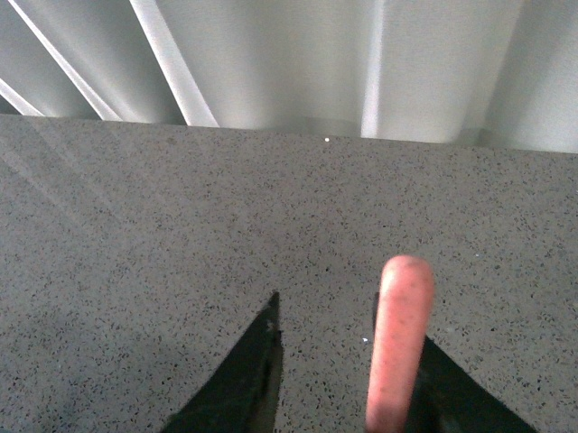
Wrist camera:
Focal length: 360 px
What depth would a depth sensor at the camera report for point [550, 291]? Use a full sentence.
The depth of point [550, 291] is 24.9 cm.
Find the distance between point [459, 132] and point [379, 310]. Use a full sentence.
The direct distance between point [459, 132] and point [379, 310] works out to 33.0 cm.
between point [459, 132] and point [214, 391] which is further from camera
Use a full sentence.
Comparing point [459, 132] with point [214, 391], the object at greater depth is point [459, 132].
Which one's further back, point [379, 310] or point [55, 233]? Use a full sentence.
Seen from the camera, of point [379, 310] and point [55, 233] the further one is point [55, 233].
